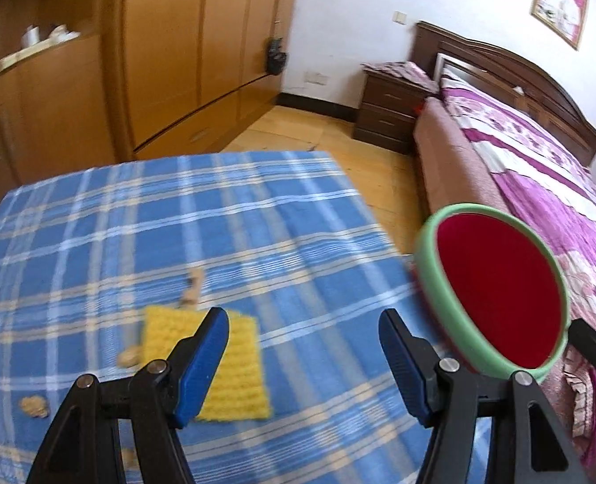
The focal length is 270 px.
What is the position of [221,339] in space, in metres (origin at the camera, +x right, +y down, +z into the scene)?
(-0.032, 0.040, 0.105)

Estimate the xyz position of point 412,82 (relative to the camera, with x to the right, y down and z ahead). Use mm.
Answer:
(726, -1028, 1422)

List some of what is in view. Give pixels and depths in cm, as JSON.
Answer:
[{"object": "counter", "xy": [89, 232], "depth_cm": 23.4}, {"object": "small pale scrap", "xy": [193, 290], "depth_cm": 20.6}, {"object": "yellow knitted cloth", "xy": [240, 373], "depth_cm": 16.3}]

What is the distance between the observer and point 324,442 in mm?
145

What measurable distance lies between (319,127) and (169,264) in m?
1.849

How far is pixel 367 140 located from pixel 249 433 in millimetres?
1895

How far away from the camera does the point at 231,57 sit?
3.489 ft

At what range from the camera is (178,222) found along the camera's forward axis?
265mm

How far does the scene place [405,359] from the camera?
0.266 ft

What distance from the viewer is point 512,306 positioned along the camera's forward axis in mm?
320

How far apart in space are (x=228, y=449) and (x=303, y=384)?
0.072 metres

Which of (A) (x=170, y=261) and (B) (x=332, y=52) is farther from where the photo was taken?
(B) (x=332, y=52)

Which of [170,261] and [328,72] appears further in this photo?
[328,72]

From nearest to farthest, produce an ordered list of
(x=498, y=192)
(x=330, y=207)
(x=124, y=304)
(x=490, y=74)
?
1. (x=124, y=304)
2. (x=330, y=207)
3. (x=498, y=192)
4. (x=490, y=74)

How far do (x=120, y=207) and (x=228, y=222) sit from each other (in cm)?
13.6

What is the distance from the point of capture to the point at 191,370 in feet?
0.243

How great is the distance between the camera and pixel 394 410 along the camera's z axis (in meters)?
0.163

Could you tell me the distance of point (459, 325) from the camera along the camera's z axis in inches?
7.55
